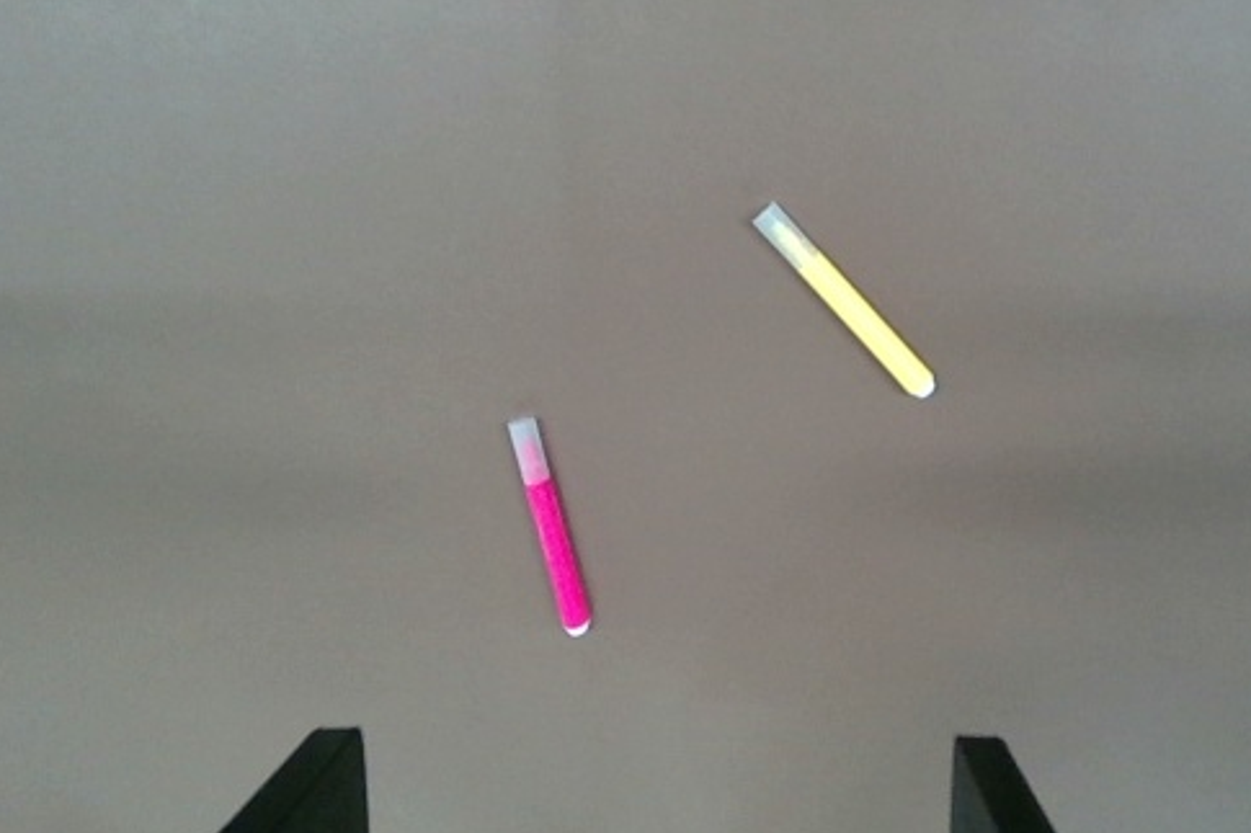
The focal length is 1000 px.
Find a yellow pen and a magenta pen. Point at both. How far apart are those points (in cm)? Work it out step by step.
Yellow pen: at (775, 225), depth: about 51.6 cm
Magenta pen: at (524, 431), depth: about 55.1 cm
Offset in the image plane: about 17.4 cm
Depth offset = 55.1 - 51.6 = 3.5 cm
Distance = sqrt(offset in the image plane^2 + depth offset^2) = sqrt(17.4^2 + 3.5^2) = 17.7 cm
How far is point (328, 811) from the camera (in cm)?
13.6
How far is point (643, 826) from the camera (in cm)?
63.4
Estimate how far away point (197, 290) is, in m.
0.533
